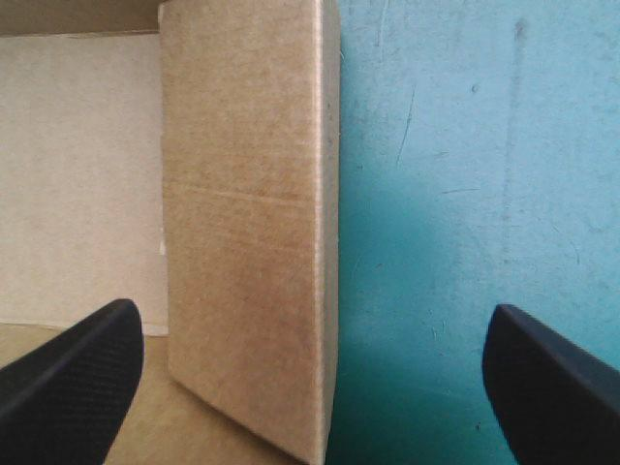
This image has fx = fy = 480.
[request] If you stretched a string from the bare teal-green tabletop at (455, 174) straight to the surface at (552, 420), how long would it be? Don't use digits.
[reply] one hundred seventy-eight millimetres
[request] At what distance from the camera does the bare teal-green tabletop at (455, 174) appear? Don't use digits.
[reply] two hundred fifty-seven millimetres
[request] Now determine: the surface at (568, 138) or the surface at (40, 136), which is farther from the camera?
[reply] the surface at (40, 136)
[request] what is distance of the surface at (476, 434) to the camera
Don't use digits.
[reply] two hundred fifty-nine millimetres
